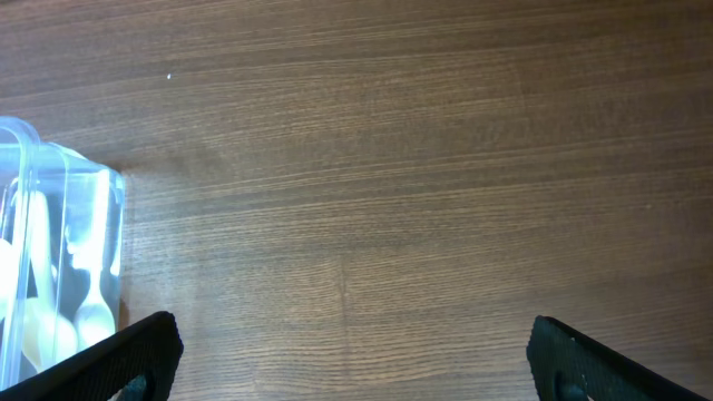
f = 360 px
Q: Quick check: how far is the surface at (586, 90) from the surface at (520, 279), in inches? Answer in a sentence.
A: The actual distance between the surface at (586, 90) and the surface at (520, 279) is close to 6.7 in.
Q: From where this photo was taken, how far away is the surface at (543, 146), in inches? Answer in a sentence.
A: The camera sees the surface at (543, 146) at a depth of 11.8 in.
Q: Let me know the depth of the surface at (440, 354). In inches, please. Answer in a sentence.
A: The distance from the camera to the surface at (440, 354) is 11.0 in.
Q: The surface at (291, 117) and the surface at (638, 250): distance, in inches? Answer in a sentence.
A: The distance of the surface at (291, 117) from the surface at (638, 250) is about 11.9 in.
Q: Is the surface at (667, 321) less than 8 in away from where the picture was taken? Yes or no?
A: no
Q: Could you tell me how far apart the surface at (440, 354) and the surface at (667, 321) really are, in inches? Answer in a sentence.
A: The 3D distance between the surface at (440, 354) and the surface at (667, 321) comes to 6.9 in.
